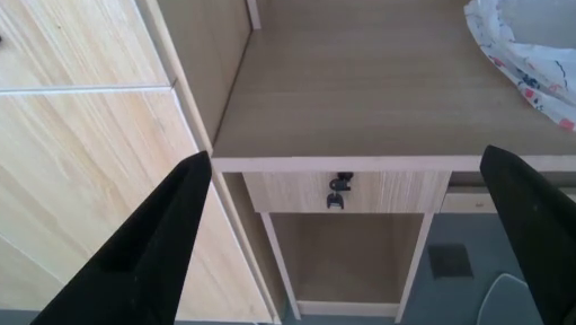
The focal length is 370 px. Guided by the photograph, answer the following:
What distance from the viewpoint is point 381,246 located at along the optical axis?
0.999 metres

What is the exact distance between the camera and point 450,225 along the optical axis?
1.137m

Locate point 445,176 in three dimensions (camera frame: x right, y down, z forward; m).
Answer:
(0.214, 0.019, 0.486)

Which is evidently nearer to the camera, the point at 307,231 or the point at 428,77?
the point at 428,77

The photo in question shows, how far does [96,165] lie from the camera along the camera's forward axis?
52.7 centimetres

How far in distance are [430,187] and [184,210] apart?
464 millimetres

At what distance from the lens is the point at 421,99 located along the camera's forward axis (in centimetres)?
51.8

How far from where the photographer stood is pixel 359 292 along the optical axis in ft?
3.067

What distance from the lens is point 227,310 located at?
3.009 ft

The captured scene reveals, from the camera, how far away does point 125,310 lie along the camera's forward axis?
0.251ft

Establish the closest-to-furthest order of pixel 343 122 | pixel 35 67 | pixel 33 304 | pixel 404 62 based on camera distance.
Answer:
pixel 35 67, pixel 343 122, pixel 404 62, pixel 33 304

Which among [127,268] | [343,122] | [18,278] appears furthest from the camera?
[18,278]

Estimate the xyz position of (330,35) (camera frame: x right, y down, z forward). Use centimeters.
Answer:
(7.6, -22.1, 65.0)

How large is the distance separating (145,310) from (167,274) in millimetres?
13

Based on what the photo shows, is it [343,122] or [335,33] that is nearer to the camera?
[343,122]

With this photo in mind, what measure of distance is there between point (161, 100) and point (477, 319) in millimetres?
998

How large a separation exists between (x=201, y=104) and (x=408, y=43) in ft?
1.197

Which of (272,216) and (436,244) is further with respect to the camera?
(436,244)

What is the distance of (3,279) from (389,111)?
0.979 meters

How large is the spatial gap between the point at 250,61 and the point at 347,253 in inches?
23.91

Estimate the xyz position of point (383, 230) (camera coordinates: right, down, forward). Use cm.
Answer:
(27.3, 19.5, 102.6)

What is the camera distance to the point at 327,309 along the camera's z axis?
973 millimetres

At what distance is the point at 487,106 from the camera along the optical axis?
1.623ft
